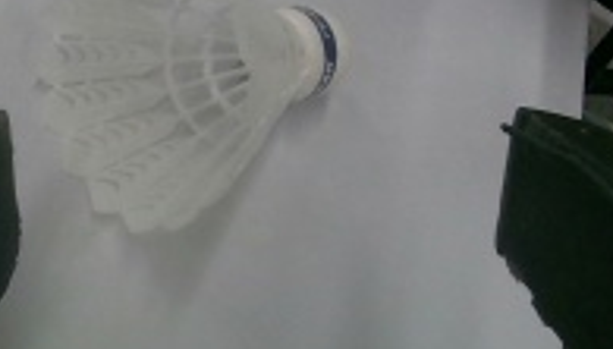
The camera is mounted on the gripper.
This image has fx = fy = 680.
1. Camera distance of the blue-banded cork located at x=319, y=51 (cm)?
I'd estimate 17 cm.
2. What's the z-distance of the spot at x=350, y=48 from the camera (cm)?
That's 21 cm.
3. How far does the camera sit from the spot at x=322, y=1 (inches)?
I'd say 9 in.
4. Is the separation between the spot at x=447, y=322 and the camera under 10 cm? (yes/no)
no
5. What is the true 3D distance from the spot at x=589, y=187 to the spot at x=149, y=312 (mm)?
Around 102 mm, point to point.
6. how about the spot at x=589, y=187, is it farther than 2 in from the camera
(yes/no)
yes
